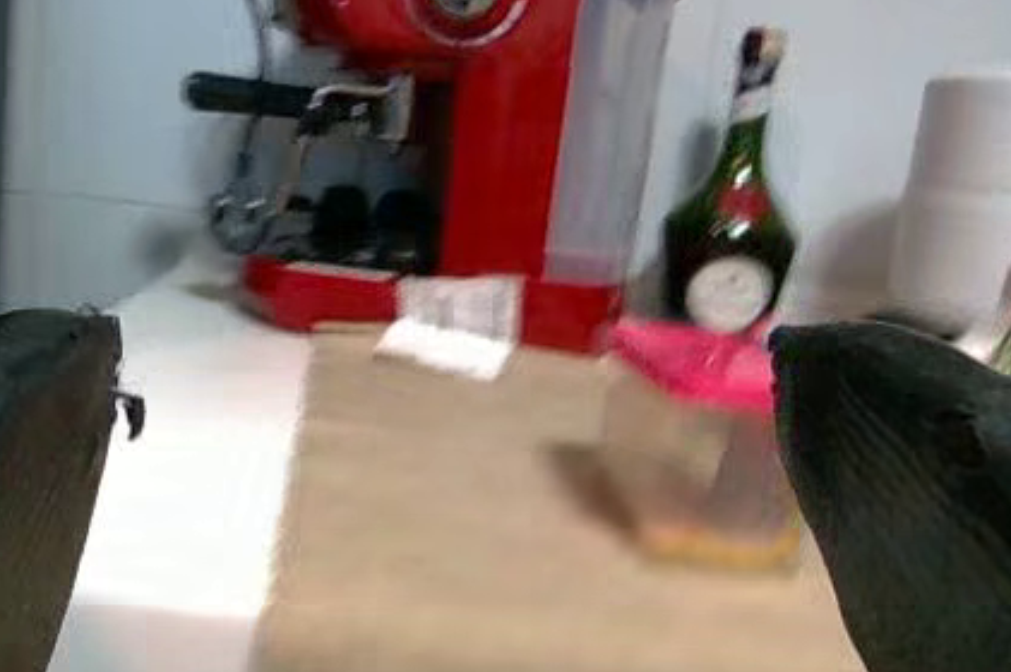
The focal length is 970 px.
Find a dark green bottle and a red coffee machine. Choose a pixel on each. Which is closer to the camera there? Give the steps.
Dark green bottle: pixel (726, 236), depth ≈ 71.1 cm
Red coffee machine: pixel (498, 37), depth ≈ 59.1 cm
Compare the depths: 59.1 < 71.1
Closer: red coffee machine
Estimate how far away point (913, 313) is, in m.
0.664
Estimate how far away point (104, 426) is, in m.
0.098
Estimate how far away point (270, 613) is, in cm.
27.1
